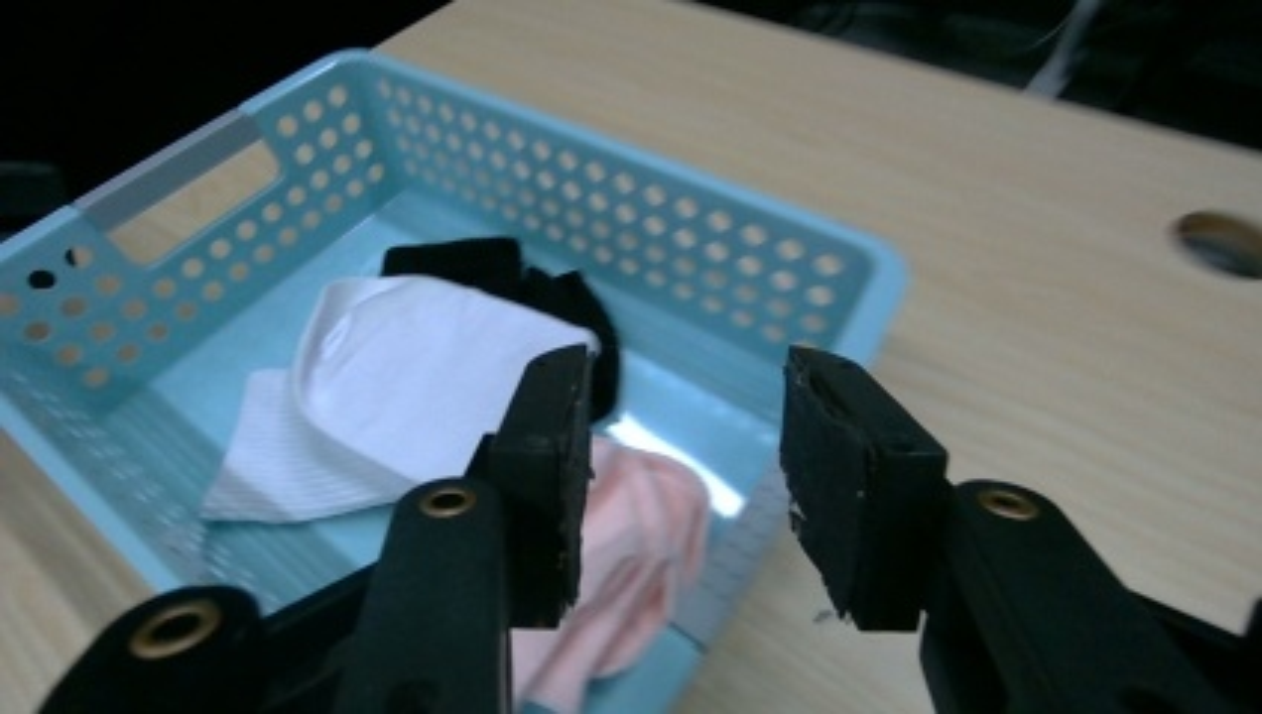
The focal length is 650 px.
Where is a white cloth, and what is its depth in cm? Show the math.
Pixel: (364, 423)
Edge pixels: (242, 518), (486, 296)
Apparent size = √((486 − 242)² + (518 − 296)²) = 330 px
Actual size ≈ 12.8 cm
Depth = focal length × actual size / apparent size = 650 × 12.8 / 330 = 25.2 cm
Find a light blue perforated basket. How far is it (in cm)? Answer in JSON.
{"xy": [730, 275], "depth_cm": 26.3}
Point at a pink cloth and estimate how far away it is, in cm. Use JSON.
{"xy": [647, 522], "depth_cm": 22.9}
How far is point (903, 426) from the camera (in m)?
0.075
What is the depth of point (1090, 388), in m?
0.275
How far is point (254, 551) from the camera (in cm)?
25.1
